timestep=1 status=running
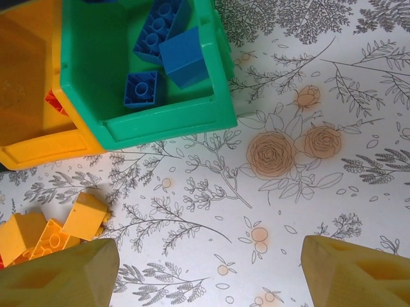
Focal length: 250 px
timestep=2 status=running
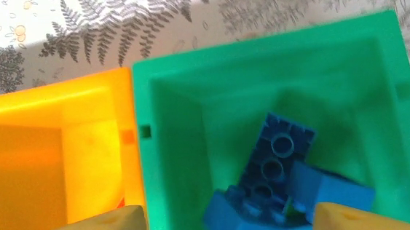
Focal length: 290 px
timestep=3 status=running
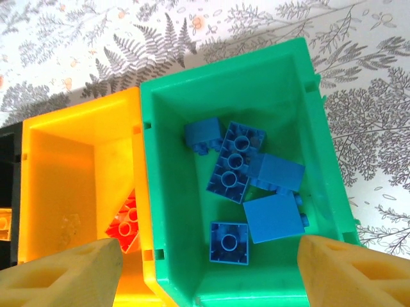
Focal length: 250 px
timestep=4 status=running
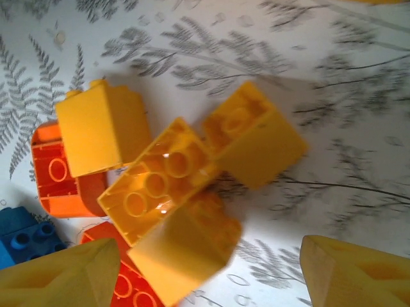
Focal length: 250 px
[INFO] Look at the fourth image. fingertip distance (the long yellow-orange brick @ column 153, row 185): 4.4 cm
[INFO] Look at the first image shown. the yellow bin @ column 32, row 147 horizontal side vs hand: left
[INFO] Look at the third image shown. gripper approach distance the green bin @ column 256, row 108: 16.0 cm
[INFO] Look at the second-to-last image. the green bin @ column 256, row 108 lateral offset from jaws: right: 4.7 cm
